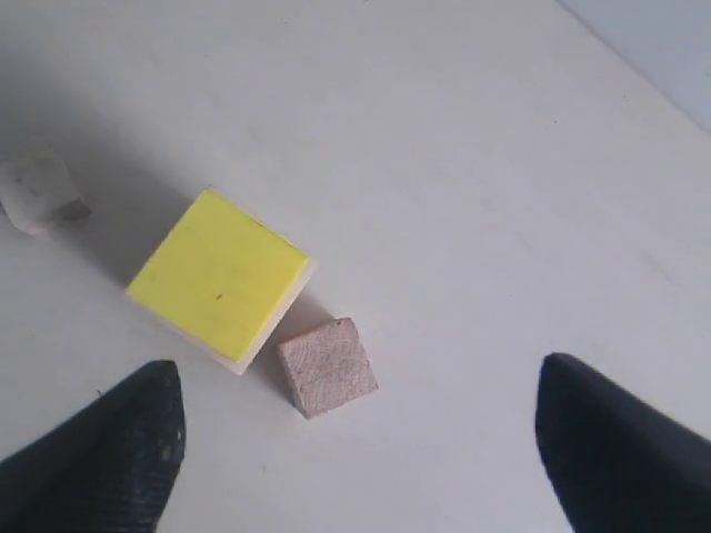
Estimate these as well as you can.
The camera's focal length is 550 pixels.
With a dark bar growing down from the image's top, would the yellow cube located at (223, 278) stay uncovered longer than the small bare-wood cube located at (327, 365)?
No.
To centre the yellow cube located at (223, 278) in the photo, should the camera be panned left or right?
Left.
